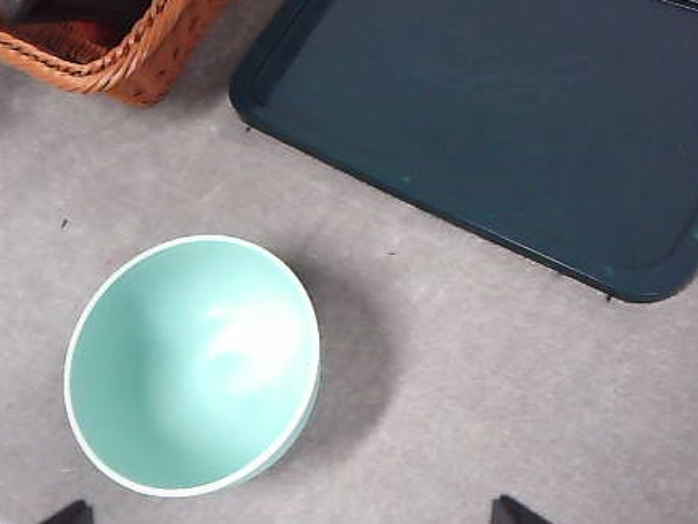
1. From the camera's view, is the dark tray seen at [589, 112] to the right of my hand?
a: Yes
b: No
a
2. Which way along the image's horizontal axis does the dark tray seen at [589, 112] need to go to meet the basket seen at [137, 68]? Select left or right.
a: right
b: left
b
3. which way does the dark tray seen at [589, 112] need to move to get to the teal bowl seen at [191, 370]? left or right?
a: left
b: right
a
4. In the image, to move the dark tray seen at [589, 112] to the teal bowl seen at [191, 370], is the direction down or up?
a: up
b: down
b
